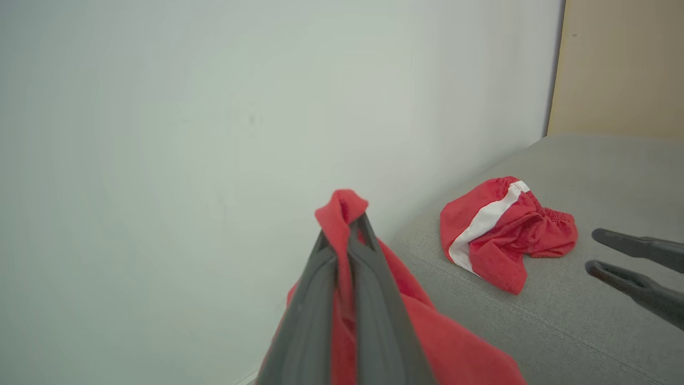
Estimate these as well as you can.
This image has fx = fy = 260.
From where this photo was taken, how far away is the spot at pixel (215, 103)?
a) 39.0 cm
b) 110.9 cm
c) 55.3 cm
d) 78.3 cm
a
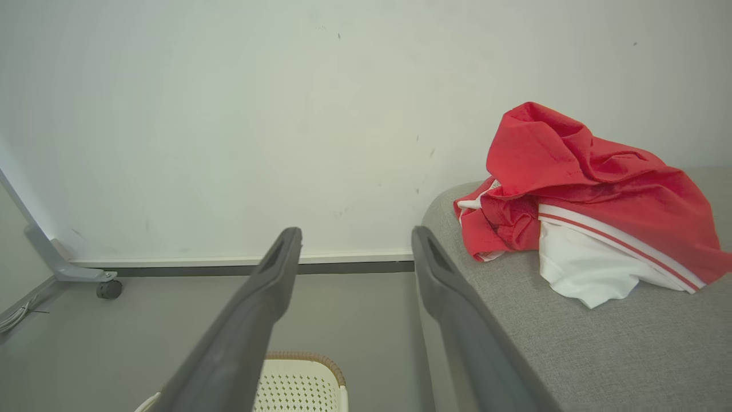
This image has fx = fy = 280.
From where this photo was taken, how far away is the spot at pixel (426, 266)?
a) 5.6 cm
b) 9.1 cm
b
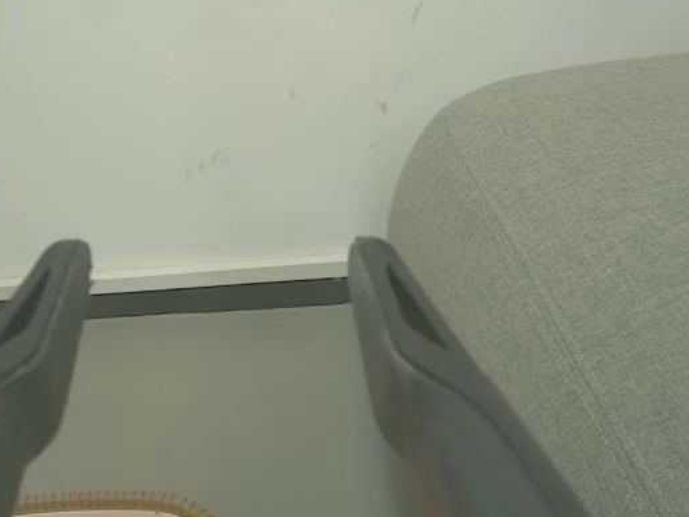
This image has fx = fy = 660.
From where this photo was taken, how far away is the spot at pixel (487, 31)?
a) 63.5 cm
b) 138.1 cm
a
